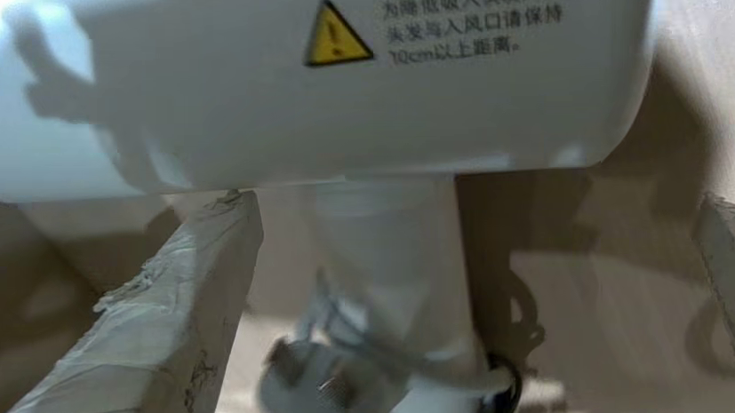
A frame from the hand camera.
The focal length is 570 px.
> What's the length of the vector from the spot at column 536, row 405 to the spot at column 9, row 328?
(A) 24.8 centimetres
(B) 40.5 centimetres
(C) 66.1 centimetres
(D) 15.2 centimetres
D
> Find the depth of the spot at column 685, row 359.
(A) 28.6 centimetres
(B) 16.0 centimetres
B
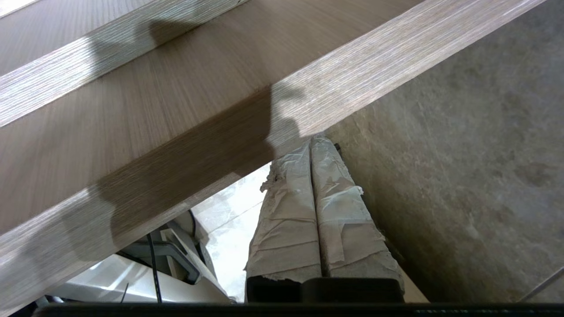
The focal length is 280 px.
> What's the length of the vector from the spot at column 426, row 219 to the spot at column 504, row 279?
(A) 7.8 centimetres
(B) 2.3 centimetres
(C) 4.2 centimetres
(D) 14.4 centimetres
D
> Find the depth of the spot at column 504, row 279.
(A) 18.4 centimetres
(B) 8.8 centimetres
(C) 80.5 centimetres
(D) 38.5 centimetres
D
